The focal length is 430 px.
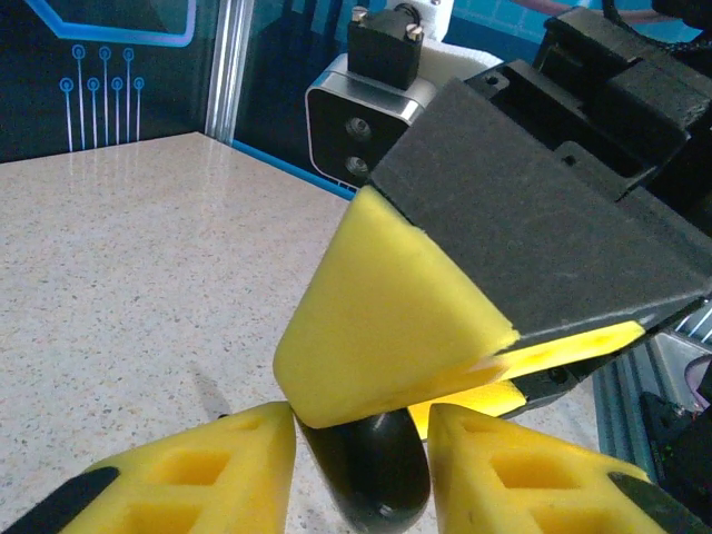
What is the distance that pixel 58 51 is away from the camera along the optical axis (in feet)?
1.673

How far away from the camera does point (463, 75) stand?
0.445 feet

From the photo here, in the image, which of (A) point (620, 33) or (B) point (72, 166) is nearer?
(A) point (620, 33)

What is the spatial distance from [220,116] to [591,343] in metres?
0.815

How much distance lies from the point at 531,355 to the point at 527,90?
0.199 ft

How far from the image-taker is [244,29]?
2.366 feet

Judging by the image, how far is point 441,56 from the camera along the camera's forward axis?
0.447ft

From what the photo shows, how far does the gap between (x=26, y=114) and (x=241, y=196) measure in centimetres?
26.5

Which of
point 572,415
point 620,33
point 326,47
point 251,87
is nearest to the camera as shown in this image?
point 620,33

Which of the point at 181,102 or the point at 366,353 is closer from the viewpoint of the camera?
the point at 366,353

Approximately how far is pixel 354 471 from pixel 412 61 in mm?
116

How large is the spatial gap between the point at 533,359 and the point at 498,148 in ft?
0.121

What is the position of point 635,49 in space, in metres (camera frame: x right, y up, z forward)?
(0.058, 0.045, 0.089)

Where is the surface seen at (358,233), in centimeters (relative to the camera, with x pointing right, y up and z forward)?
(0.0, 0.5, 6.9)

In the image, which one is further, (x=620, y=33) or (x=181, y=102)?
(x=181, y=102)

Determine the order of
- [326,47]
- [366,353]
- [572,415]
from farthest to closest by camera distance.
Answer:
[326,47] > [572,415] > [366,353]

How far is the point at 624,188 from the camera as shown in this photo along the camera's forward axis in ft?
0.250

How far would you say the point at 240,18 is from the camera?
2.327 ft

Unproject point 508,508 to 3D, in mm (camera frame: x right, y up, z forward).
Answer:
(20, -31, 55)

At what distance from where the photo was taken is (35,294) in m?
0.350

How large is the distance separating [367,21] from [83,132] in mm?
595

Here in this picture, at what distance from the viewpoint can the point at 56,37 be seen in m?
0.502

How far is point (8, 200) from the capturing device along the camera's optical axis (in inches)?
17.47
